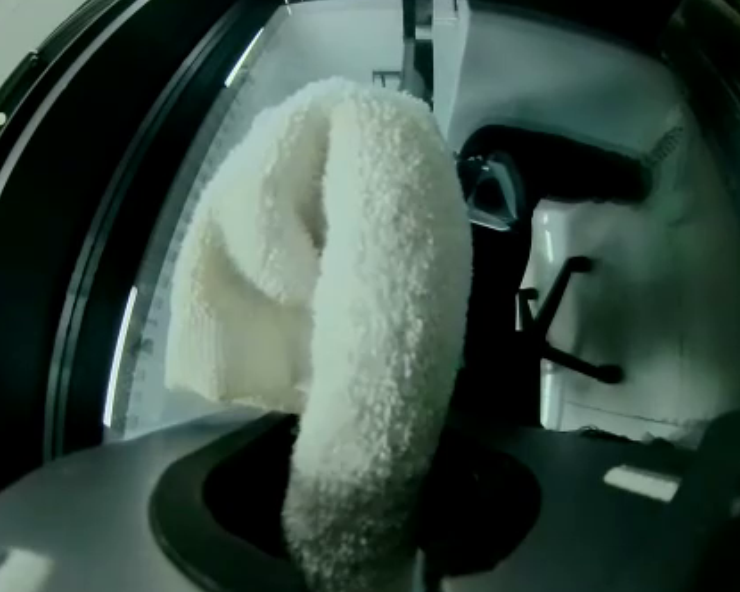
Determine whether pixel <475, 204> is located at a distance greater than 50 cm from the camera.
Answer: No
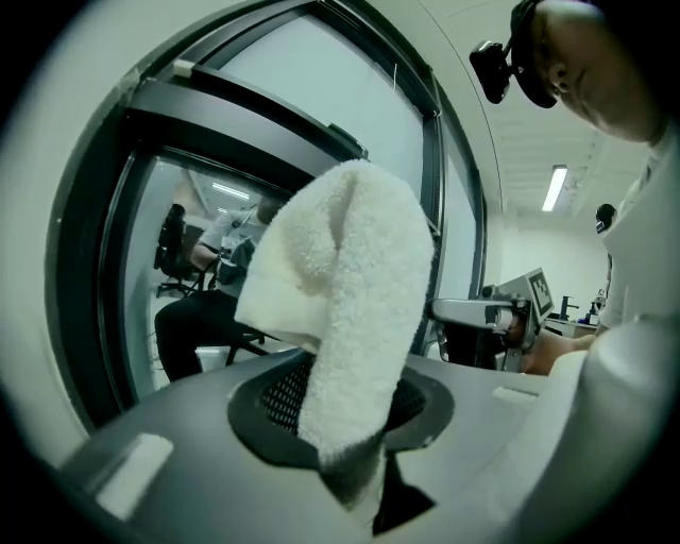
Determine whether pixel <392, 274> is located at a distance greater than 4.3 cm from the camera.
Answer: Yes
